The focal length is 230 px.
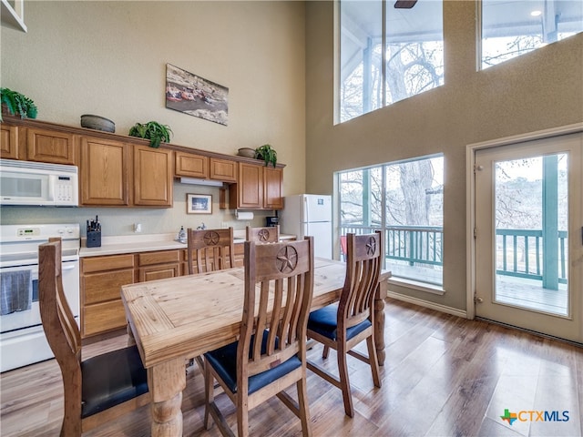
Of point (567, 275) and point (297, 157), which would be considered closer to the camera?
point (567, 275)

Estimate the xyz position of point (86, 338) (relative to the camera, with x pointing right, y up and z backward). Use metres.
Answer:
(-1.97, -1.15, -2.26)

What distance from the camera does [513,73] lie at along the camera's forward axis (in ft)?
8.18

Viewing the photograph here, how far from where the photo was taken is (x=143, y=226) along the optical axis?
3.09 metres

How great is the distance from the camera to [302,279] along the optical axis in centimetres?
116

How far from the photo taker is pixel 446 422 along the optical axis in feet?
4.59

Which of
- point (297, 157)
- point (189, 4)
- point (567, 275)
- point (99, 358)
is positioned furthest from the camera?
point (297, 157)

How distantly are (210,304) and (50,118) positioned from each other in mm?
2943

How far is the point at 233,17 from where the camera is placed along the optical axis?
13.0 ft

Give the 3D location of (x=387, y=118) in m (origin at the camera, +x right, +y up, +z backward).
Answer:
(1.46, 1.52, -3.57)

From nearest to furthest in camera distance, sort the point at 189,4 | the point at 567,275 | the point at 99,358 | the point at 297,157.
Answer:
the point at 99,358
the point at 567,275
the point at 189,4
the point at 297,157

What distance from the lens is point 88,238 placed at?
8.40 feet

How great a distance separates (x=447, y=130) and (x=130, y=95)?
13.4ft

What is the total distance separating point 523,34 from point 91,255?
16.5ft

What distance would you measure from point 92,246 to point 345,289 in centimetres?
276

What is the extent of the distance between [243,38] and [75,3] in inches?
89.2

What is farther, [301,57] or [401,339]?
[301,57]

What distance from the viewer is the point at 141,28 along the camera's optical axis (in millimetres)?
3107

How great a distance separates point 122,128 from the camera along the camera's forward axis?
2941mm

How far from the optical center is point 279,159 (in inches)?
180

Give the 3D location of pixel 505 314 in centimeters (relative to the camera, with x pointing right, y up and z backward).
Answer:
(234, -105, -257)

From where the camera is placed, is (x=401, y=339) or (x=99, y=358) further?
(x=401, y=339)

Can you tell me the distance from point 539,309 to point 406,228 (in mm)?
1647
